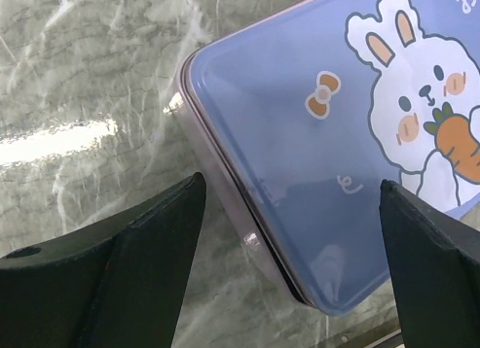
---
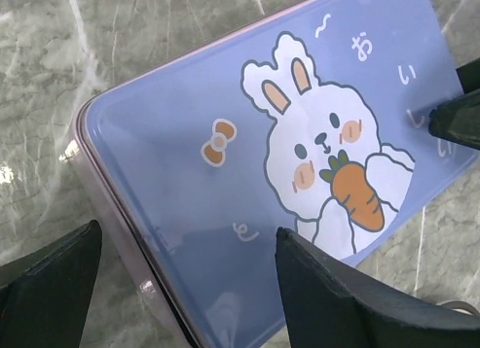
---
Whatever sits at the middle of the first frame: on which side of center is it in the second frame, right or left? left
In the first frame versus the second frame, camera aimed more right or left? left
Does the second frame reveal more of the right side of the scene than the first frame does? yes
